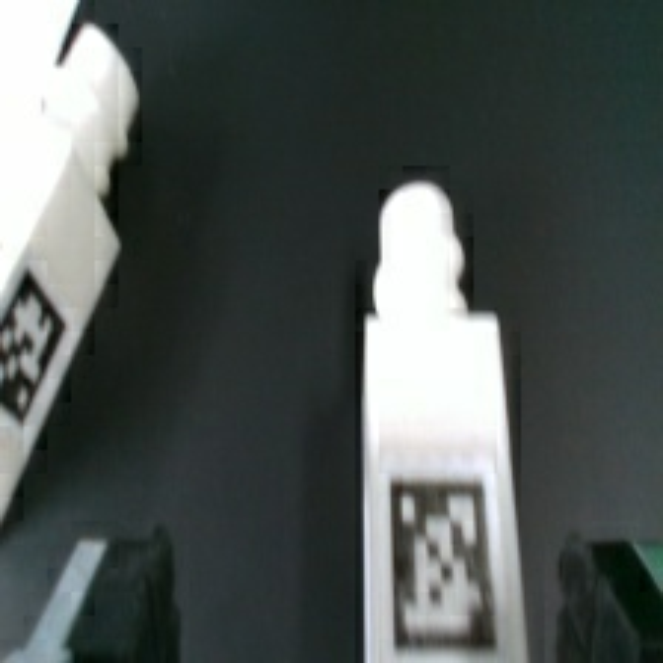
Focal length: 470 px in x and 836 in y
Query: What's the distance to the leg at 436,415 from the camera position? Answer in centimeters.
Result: 10.2 cm
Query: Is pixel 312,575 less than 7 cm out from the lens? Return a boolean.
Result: False
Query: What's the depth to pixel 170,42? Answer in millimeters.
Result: 173 mm
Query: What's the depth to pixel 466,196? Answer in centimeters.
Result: 15.3 cm
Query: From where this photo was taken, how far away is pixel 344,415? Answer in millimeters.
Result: 134 mm
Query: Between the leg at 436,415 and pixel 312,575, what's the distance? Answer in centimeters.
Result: 4.4 cm
